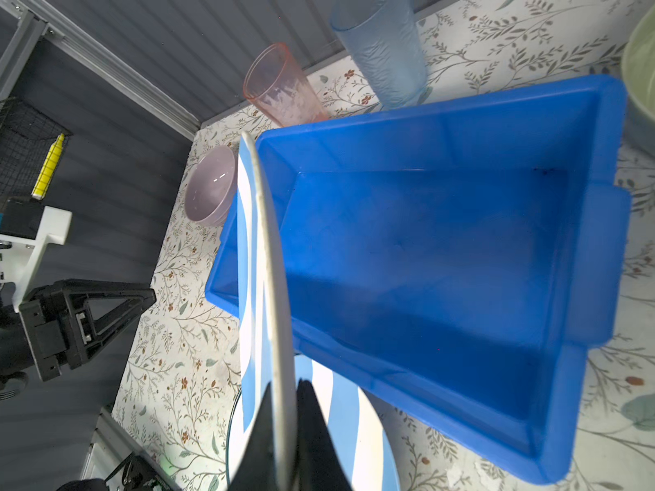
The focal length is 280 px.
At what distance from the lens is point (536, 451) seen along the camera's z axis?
177 millimetres

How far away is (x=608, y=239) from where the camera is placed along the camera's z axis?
181 mm

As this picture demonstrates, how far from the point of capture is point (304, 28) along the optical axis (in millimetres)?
505

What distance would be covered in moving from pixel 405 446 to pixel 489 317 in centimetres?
14.2

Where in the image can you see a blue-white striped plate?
(260, 255)

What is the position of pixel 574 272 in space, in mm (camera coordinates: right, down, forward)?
(143, 14, 183)

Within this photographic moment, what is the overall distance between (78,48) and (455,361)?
89.5 centimetres

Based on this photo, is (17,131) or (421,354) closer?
(421,354)

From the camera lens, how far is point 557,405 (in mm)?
170

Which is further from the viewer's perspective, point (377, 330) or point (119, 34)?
point (119, 34)

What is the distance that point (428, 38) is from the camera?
41.4 cm

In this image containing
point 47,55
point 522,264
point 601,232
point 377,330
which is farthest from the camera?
point 47,55

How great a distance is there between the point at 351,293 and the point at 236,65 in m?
0.548

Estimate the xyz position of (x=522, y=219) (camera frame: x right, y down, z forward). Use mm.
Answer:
(181, -24, 287)

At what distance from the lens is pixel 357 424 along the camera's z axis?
0.880ft

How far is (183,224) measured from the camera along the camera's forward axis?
2.081ft

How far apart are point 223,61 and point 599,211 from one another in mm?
669

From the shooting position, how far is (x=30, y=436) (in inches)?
19.44
